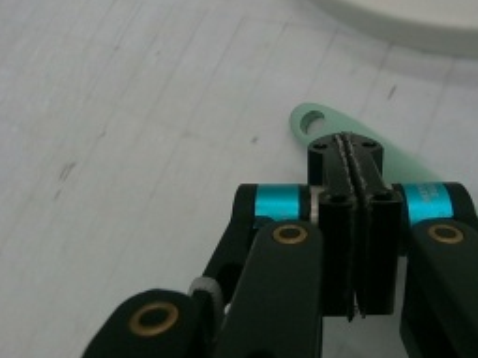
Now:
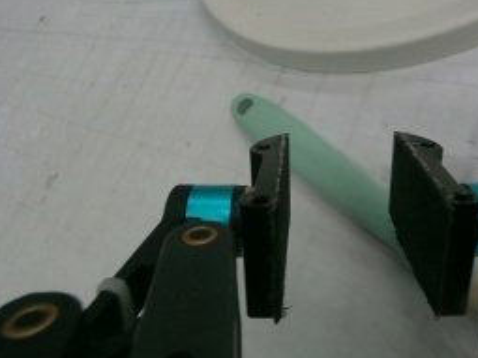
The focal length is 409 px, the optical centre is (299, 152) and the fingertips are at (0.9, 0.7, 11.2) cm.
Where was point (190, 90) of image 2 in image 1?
[253, 66]
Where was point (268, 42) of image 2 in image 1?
[371, 5]
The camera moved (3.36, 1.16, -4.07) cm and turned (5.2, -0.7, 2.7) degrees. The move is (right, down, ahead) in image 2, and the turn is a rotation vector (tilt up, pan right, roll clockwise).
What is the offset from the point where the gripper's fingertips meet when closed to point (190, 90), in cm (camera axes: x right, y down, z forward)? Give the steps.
Match in image 1: (253, 66)
Lens distortion: small
Corrected for the turn = (253, 66) rotated by (-5.2, 0.7, -2.7) degrees = (256, 106)
Shift in x = 256 - 190 = 66 px
Pixels from centre = 256 - 299 = -43 px
Depth = (focal length * move right - pixels from centre * move ahead) / shift = (409 * 3.36 - (-43) * (-4.07)) / 66 = (1374.24 - 175.01) / 66 = 1199.23 / 66 = 18.2 cm
Right of the camera = (x - centre x) * depth / focal length = (190 - 299) * 18.2 / 409 = -4.9 cm
Down from the camera = (y - centre y) * depth / focal length = (90 - 152) * 18.2 / 409 = -2.8 cm
Offset = (right, down, depth) - fingertips = (-4.9, -2.8, 18.2) - (0.9, 0.7, 11.2) = (-5.8, -3.5, 7.0) cm
Between the fingers? no
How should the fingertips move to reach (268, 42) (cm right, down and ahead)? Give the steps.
Match in image 1: (371, 5)
Lens distortion: small
Corrected for the turn = (371, 5) rotated by (-5.2, 0.7, -2.7) degrees = (368, 42)
Shift in x = 368 - 268 = 100 px
Pixels from centre = 368 - 299 = 69 px
Depth = (focal length * move right - pixels from centre * move ahead) / shift = (409 * 3.36 - 69 * (-4.07)) / 100 = (1374.24 - (-280.83)) / 100 = 1655.07 / 100 = 16.6 cm
Right of the camera = (x - centre x) * depth / focal length = (268 - 299) * 16.6 / 409 = -1.3 cm
Down from the camera = (y - centre y) * depth / focal length = (42 - 152) * 16.6 / 409 = -4.5 cm
Offset = (right, down, depth) - fingertips = (-1.3, -4.5, 16.6) - (0.9, 0.7, 11.2) = (-2.2, -5.2, 5.4) cm
Between the fingers? no
